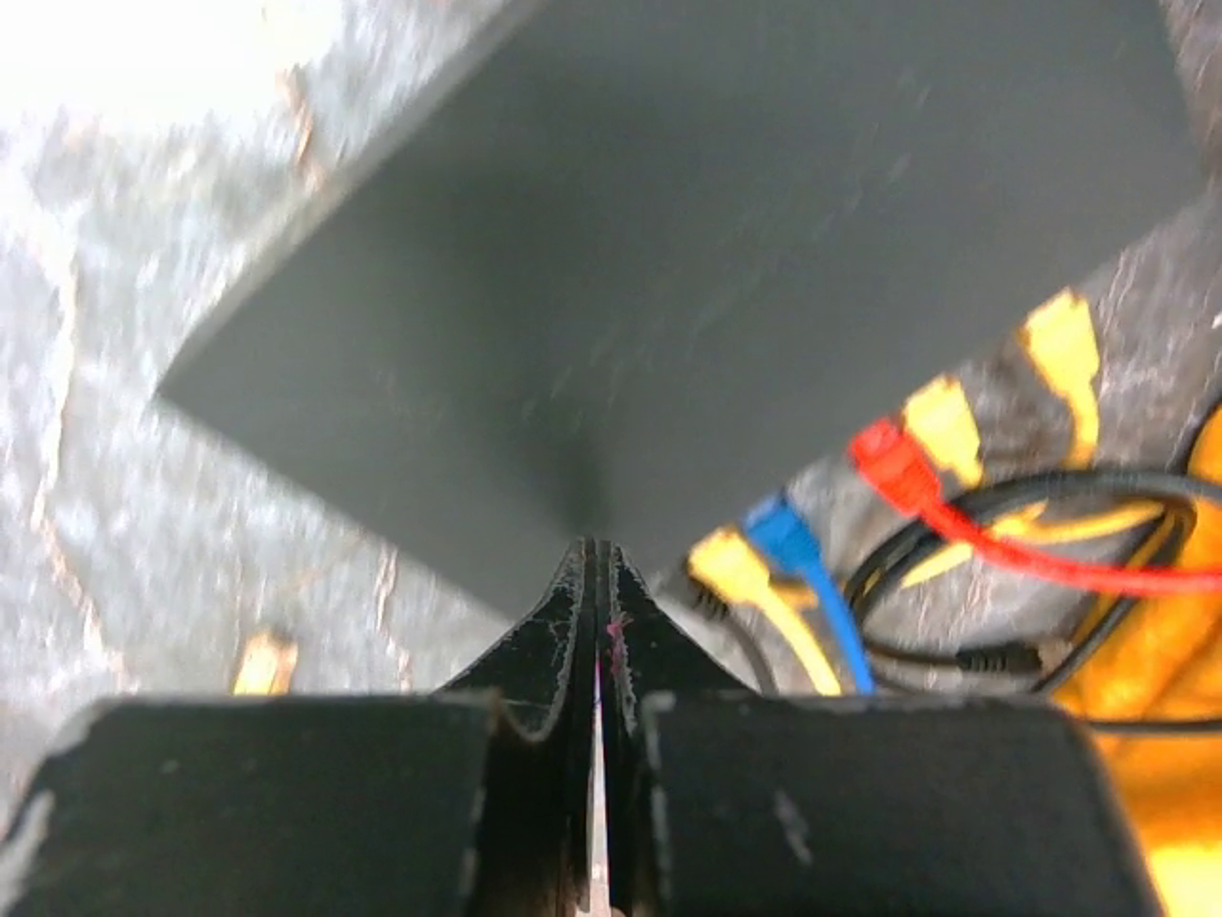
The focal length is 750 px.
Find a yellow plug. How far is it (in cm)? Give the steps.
Position in the image: (940, 421)
Opposite edges: (923, 448), (974, 423)
Apparent size = √((974 - 923)² + (448 - 423)²) = 57 px
Actual size ≈ 1.3 cm
Depth = focal length · actual size / apparent size = 750 · 1.3 / 57 = 17.1 cm
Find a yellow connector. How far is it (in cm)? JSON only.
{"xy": [722, 562], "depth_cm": 18.1}
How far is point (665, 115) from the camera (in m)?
0.108
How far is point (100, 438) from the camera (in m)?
0.150
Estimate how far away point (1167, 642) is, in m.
0.245
